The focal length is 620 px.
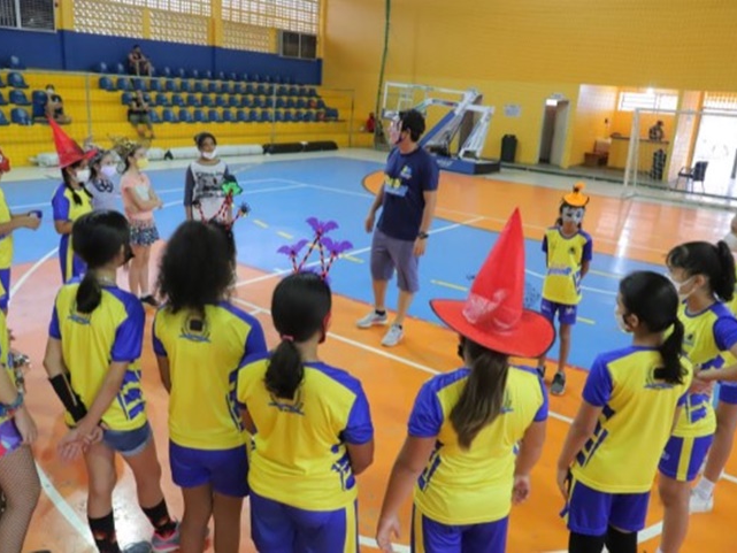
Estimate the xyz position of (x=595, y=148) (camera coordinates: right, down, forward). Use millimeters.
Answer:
(8518, -4800, 23307)

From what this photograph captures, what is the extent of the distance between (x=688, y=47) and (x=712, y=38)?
2.09 ft

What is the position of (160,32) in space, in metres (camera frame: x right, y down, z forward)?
(-7.06, -8.27, 20.92)

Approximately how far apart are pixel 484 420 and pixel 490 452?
20 centimetres

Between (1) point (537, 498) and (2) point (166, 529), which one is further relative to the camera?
(1) point (537, 498)

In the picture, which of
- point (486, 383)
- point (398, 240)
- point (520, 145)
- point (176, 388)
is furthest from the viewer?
point (520, 145)

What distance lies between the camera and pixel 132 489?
146 inches

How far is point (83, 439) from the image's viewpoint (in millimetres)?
2650

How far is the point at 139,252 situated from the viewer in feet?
20.9

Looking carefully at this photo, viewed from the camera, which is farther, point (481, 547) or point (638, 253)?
point (638, 253)

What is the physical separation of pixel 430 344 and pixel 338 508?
3.97 meters

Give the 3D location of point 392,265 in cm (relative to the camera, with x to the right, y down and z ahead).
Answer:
(25, -12, 639)

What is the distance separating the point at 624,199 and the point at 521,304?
15467mm

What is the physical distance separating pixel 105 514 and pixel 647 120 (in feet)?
80.5

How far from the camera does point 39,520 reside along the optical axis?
336cm

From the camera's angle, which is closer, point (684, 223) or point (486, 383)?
point (486, 383)

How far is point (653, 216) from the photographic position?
1397cm

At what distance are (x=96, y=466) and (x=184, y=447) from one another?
1.83 ft

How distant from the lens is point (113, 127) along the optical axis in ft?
56.7

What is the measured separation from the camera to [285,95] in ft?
75.4

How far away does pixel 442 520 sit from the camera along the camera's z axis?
2.24 metres

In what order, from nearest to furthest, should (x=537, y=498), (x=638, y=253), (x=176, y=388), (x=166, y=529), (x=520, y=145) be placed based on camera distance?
(x=176, y=388), (x=166, y=529), (x=537, y=498), (x=638, y=253), (x=520, y=145)

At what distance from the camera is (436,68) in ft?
75.3
